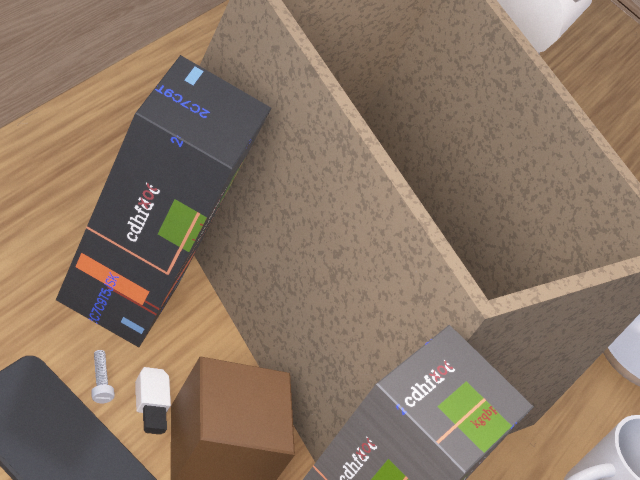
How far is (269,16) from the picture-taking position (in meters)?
0.90

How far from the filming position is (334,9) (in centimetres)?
98.5

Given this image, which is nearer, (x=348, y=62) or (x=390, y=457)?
(x=390, y=457)

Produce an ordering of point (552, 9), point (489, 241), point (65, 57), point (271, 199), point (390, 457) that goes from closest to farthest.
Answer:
point (390, 457)
point (271, 199)
point (489, 241)
point (552, 9)
point (65, 57)

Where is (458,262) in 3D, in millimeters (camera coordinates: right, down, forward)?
(83, 13, 807)

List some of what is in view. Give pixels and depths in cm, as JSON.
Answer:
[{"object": "box", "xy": [160, 198], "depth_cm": 85.3}, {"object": "bolt", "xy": [102, 385], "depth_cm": 90.2}]

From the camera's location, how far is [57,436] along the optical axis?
2.860 feet

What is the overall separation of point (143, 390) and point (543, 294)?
0.924ft

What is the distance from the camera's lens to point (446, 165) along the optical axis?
41.95 inches

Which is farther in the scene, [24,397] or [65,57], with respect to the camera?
[65,57]

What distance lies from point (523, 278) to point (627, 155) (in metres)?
0.37

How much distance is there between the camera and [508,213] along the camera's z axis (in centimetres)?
102.1

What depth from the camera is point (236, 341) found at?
3.251ft

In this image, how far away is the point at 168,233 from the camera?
0.87 m

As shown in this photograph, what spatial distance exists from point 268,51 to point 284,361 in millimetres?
220

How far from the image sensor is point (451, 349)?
0.77m

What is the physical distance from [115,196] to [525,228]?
321 mm

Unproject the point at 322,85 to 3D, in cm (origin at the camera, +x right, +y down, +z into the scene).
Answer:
(0.2, -9.9, 86.5)
